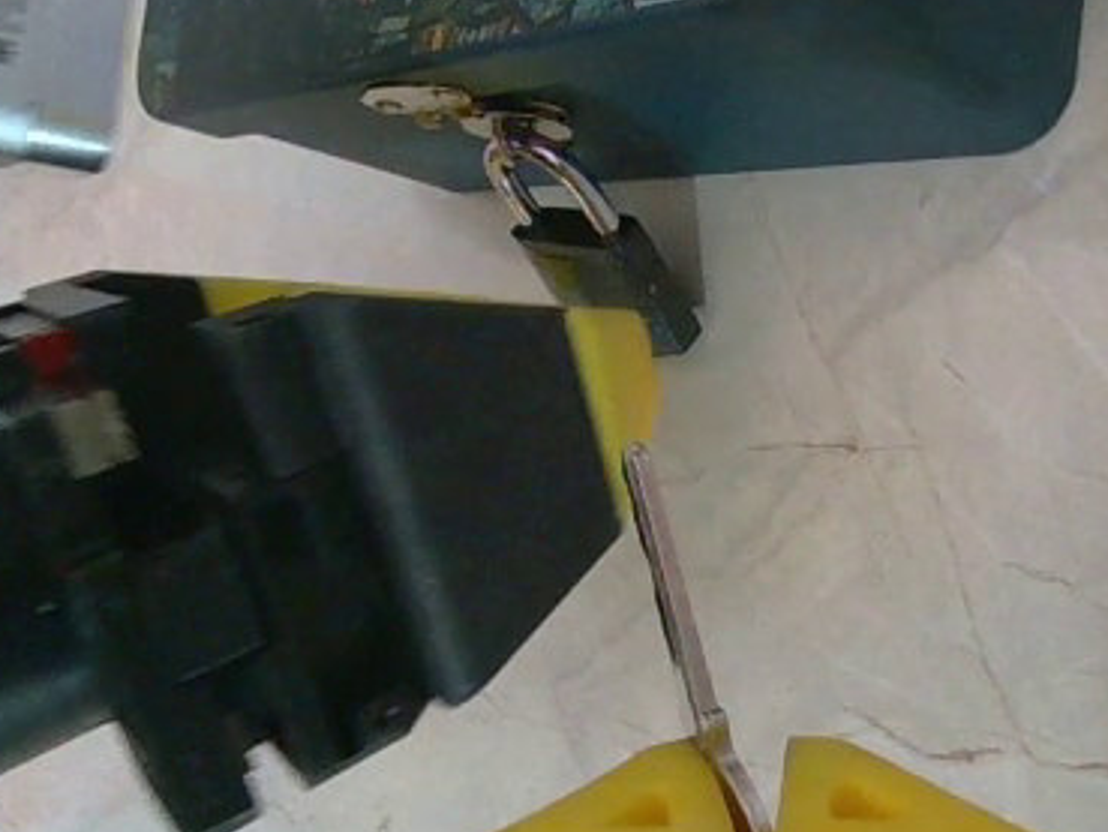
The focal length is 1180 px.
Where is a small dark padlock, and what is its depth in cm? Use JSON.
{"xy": [599, 259], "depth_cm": 21.4}
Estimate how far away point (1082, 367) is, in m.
0.181
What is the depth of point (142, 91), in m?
0.238
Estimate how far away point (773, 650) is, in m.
0.212
